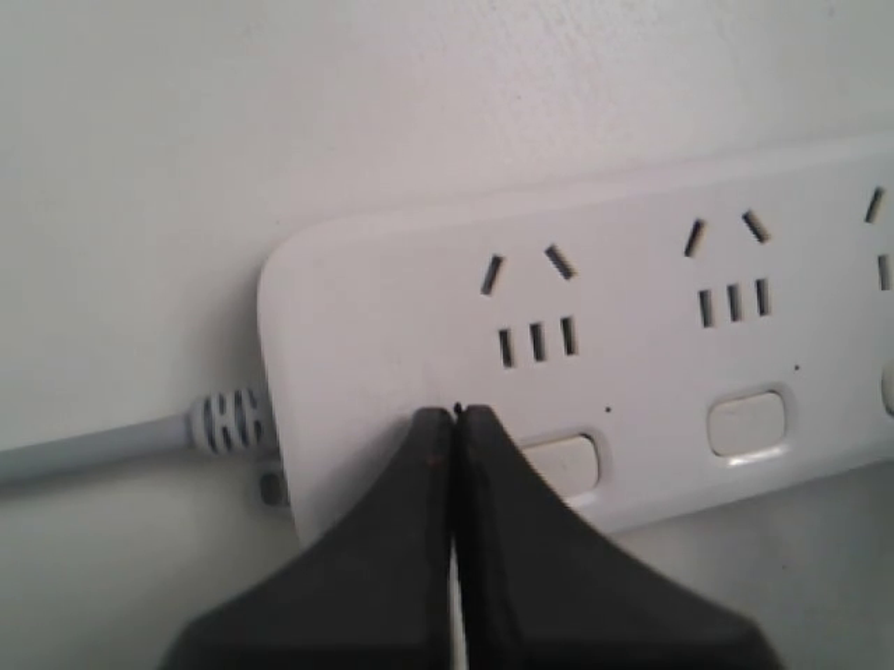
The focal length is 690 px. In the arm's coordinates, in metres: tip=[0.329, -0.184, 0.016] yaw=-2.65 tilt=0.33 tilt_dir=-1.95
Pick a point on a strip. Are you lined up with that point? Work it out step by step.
Strip: pixel (421, 321)
Going straight down, the gripper lands at: (415, 427)
Error right in the picture ≈ -0.004 m
Error up in the picture ≈ 0.028 m
Picture right, in the arm's axes = (cos(yaw), sin(yaw)) = (cos(-2.65), sin(-2.65)) = (-0.882, -0.472)
Picture up, in the arm's axes = (-sin(yaw), cos(yaw)) = (0.472, -0.882)
Move = error right * picture right + error up * picture up = -0.004 * (-0.882, -0.472) + 0.028 * (0.472, -0.882) = (0.017, -0.023) m
Goal = tip + move = (0.329, -0.184) + (0.017, -0.023) = (0.346, -0.207) m
Distance to move = sqrt(0.017^2 + (-0.023)^2) = 0.029 m
Lined up (within 0.02 m)? 0.029 >= 0.02, so no
